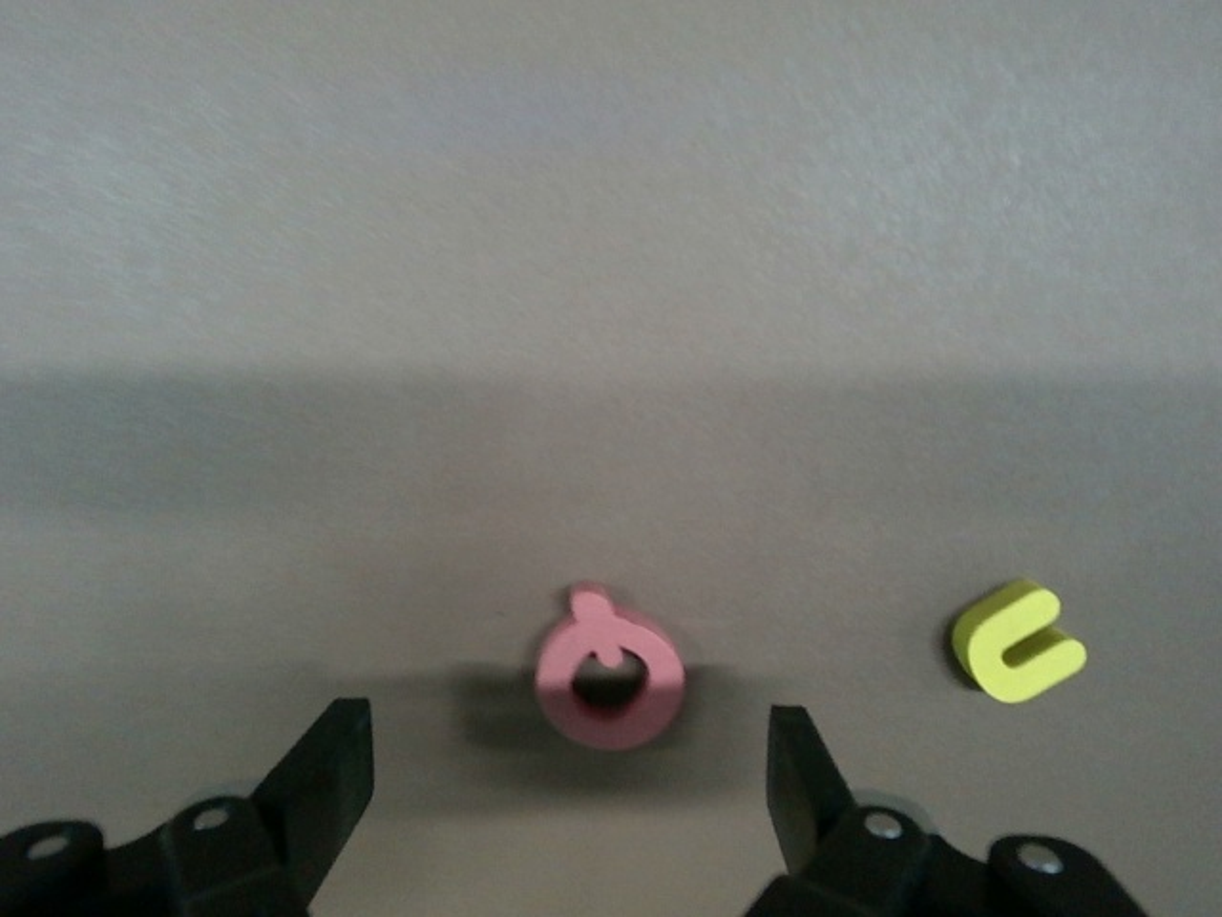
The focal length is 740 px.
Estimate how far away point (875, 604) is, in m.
0.170
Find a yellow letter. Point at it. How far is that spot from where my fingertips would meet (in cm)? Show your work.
Where the fingertips would meet: at (570, 746), depth ≈ 16.4 cm
Yellow letter: at (1020, 642), depth ≈ 17.1 cm
Forward = object depth − fingertip depth = 17.1 − 16.4 = 0.7 cm
Right of the fingertips ≈ 10.4 cm
Down from the fingertips ≈ -2.1 cm
Total distance = √(forward² + right² + down²) = √(0.7² + 10.4² + (-2.1)²) = 10.6 cm
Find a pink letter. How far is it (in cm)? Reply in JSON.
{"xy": [606, 673], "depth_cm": 17.1}
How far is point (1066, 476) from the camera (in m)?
0.164
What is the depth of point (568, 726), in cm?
16.6
